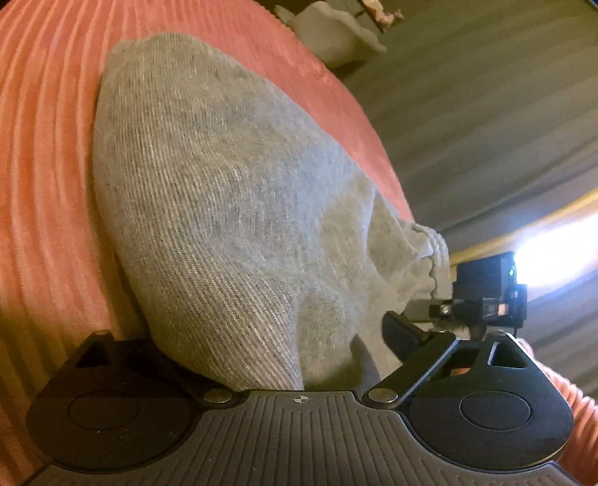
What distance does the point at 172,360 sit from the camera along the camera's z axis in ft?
0.252

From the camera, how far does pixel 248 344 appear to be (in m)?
0.076

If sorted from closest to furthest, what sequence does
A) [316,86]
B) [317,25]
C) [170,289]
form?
[170,289]
[316,86]
[317,25]

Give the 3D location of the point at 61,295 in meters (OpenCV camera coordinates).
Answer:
(-0.089, 0.018, 0.075)

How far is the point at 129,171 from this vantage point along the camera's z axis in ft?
0.271

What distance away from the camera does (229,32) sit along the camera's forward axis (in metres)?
0.216

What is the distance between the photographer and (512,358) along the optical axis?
7.3cm

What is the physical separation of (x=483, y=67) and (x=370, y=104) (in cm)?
67.0

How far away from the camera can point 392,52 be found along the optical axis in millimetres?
1228

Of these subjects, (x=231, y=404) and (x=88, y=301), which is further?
(x=88, y=301)

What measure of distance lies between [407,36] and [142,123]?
173.6 centimetres

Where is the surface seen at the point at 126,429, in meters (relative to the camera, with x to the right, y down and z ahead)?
(-0.039, 0.041, 0.044)

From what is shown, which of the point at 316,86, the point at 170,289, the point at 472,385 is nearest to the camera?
the point at 472,385

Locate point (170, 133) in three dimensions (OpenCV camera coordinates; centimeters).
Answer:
(-4.8, -4.2, 9.0)

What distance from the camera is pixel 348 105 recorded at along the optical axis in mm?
497

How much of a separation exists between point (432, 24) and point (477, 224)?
1202 mm

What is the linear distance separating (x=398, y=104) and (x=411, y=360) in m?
1.458

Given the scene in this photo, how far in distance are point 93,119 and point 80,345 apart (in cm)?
10.4

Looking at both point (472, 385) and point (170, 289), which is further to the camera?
point (170, 289)

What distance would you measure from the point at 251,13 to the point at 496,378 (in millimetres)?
453

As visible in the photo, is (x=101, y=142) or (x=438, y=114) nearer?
(x=101, y=142)

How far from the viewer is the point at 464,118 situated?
1035 mm

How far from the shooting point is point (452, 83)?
3.465ft
